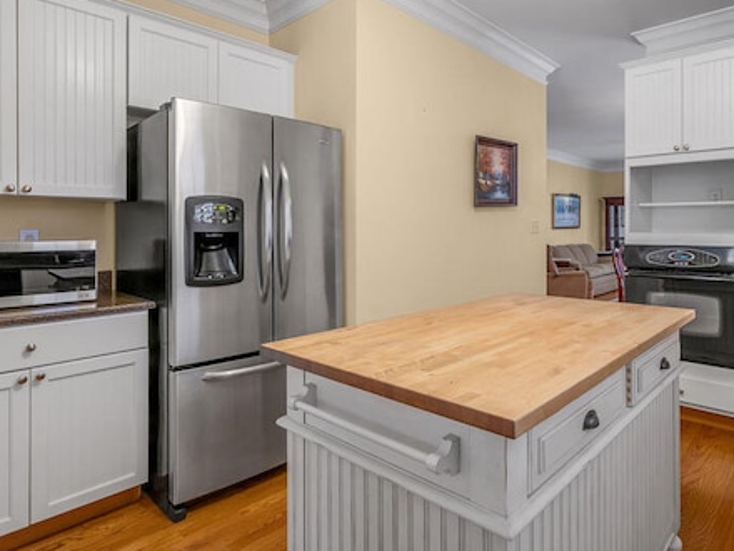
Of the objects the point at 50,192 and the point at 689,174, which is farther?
the point at 689,174

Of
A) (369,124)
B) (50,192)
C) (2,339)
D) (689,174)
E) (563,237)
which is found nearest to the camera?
(2,339)

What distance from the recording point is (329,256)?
2729mm

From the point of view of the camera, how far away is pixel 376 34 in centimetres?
281

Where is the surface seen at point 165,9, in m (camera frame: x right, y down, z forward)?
(-1.15, -1.54, 2.90)

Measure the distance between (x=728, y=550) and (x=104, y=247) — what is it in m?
3.11

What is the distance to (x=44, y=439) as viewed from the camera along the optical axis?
2056 mm

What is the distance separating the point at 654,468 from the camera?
1.61 m

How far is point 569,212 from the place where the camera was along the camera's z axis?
32.2 ft

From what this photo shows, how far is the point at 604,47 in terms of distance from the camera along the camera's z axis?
3.89 metres

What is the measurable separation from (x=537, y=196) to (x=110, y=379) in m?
3.47

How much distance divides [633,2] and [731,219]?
5.36 ft

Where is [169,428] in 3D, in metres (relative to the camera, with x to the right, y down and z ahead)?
(-0.86, 0.66, 2.27)

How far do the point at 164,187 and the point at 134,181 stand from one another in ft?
1.33

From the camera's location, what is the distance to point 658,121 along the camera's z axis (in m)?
3.21

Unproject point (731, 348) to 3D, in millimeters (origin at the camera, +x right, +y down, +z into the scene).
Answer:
(2193, 434, 2908)

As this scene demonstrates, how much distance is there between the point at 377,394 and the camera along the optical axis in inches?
42.6

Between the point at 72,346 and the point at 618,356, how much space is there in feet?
6.58

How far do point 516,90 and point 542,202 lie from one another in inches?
39.9

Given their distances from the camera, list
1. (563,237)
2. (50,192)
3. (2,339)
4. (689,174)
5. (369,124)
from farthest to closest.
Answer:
(563,237) → (689,174) → (369,124) → (50,192) → (2,339)

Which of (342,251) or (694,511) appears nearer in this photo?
(694,511)

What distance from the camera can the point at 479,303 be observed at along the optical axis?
6.90ft

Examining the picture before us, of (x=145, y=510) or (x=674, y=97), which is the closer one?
(x=145, y=510)
